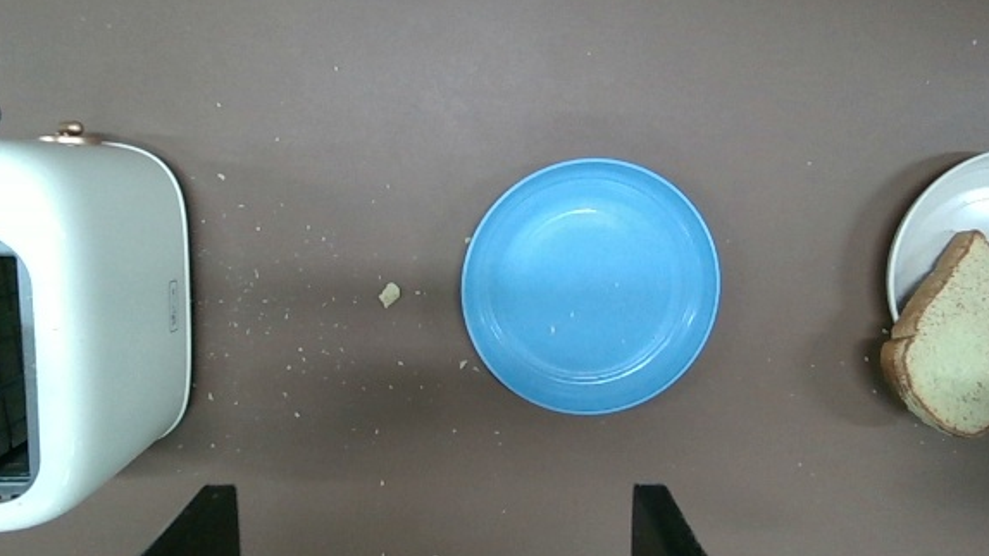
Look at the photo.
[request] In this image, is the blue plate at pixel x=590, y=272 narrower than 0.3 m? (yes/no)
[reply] Yes.
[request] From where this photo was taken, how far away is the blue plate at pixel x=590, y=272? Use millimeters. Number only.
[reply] 524
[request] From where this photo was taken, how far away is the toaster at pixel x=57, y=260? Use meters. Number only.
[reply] 0.357
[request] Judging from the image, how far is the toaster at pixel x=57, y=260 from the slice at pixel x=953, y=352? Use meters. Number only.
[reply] 0.605
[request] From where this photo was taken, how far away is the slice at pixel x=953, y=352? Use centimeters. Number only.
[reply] 49.8
